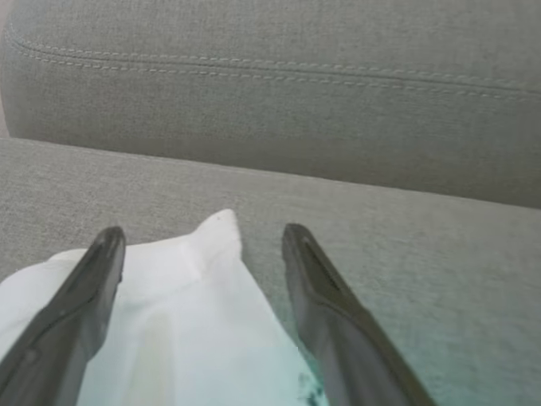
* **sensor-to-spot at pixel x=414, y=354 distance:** 13.3 cm
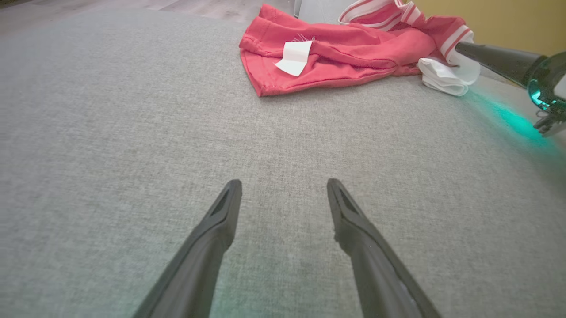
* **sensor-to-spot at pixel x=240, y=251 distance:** 10.4 cm
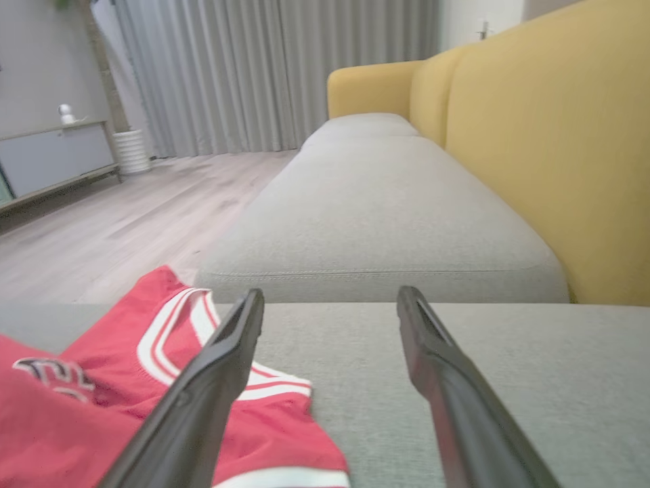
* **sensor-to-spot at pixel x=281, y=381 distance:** 21.5 cm
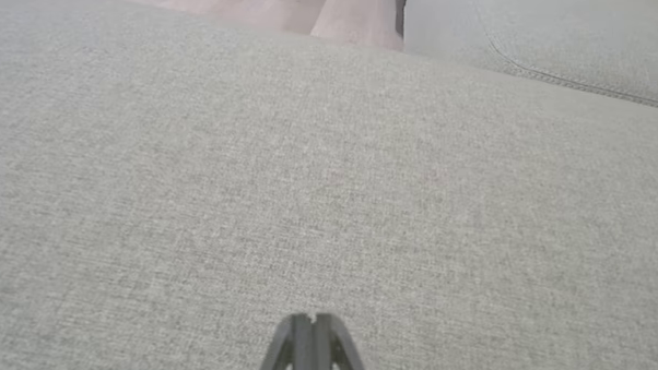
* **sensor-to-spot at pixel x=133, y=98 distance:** 25.3 cm
